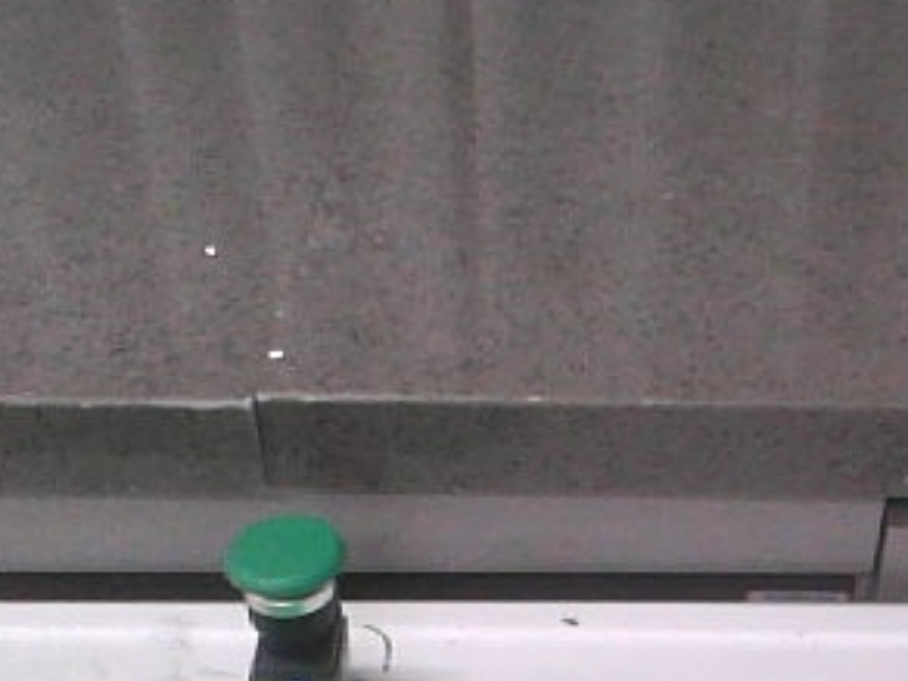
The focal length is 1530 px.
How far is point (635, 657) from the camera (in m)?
0.561
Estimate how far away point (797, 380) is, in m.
0.539
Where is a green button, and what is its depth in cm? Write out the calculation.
Pixel: (284, 558)
Opposite edges: (225, 556), (343, 556)
Span in the image = 343 - 225 = 118 px
Real span ≈ 3.7 cm
Distance = focal length · real span / span in the image = 1530 · 3.7 / 118 = 48.0 cm
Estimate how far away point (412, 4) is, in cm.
86.0
